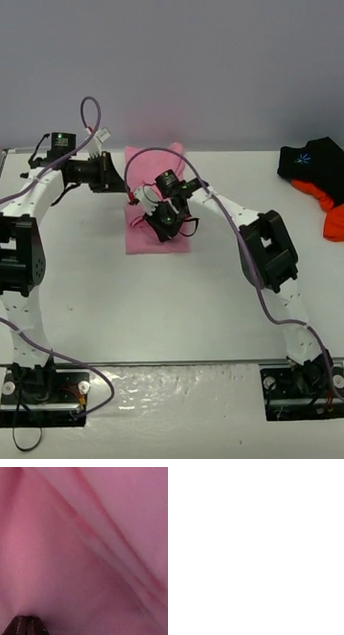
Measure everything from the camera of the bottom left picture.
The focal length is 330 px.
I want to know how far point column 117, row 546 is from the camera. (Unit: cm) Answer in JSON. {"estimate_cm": 12.1}
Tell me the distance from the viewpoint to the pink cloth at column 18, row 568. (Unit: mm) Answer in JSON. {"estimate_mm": 127}
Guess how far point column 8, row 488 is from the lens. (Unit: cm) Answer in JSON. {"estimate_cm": 12.0}
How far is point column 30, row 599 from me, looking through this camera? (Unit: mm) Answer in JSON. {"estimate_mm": 131}
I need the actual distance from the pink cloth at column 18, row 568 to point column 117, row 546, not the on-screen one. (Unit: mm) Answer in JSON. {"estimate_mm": 39}
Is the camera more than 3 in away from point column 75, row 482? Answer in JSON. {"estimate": true}
